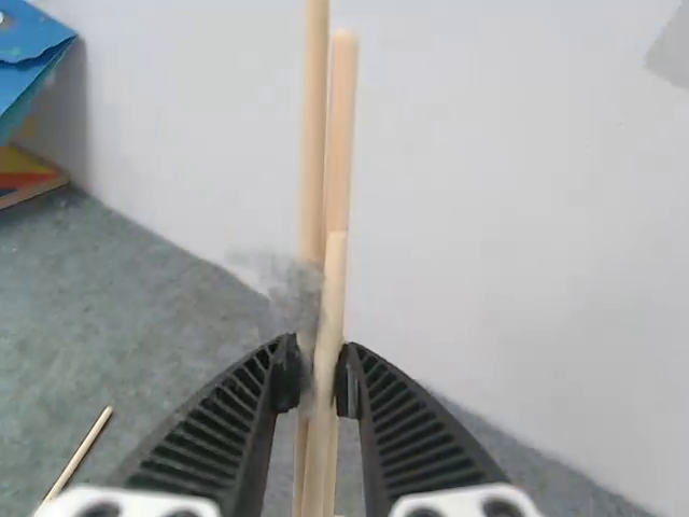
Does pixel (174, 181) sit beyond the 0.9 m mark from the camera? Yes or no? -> No
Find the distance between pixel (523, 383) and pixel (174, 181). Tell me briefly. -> The straight-line distance between pixel (523, 383) and pixel (174, 181) is 0.416 m.
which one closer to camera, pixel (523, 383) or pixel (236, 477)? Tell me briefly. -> Of pixel (523, 383) and pixel (236, 477), the lower depth value goes to pixel (236, 477).
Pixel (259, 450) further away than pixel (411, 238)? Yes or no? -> No
